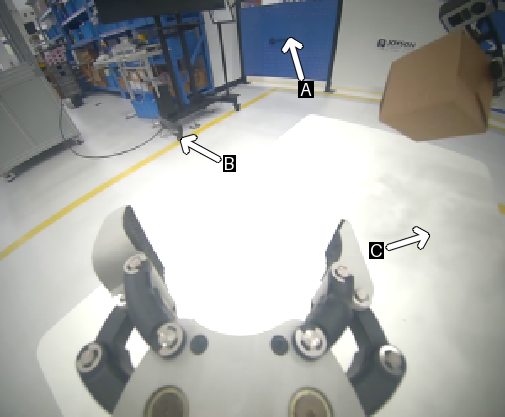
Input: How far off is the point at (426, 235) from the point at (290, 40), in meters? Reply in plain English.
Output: About 3.32 metres apart.
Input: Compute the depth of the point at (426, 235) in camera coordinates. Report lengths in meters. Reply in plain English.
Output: It's 0.35 metres away.
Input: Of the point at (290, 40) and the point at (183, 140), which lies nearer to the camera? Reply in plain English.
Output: The point at (183, 140) sits closer.
